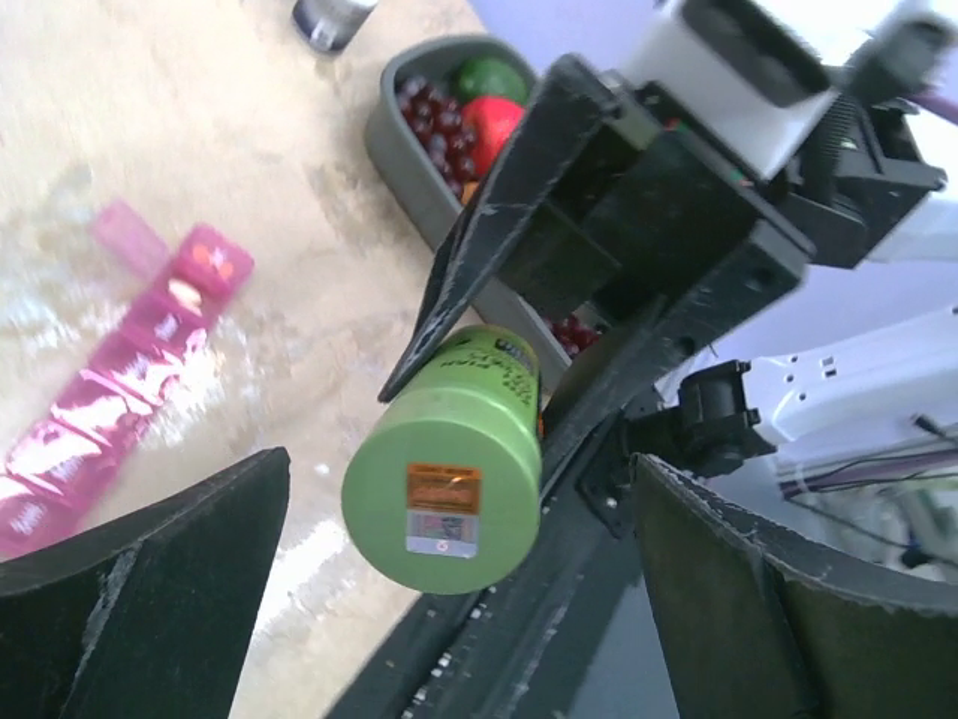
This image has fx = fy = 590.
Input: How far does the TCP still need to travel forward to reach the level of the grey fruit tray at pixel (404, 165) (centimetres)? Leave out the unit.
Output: 35.0
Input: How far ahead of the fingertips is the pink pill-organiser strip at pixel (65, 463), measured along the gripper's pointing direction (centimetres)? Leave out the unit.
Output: 6.3
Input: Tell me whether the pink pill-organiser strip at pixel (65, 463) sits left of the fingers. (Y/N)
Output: Y
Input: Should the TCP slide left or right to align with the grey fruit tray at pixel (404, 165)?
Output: left
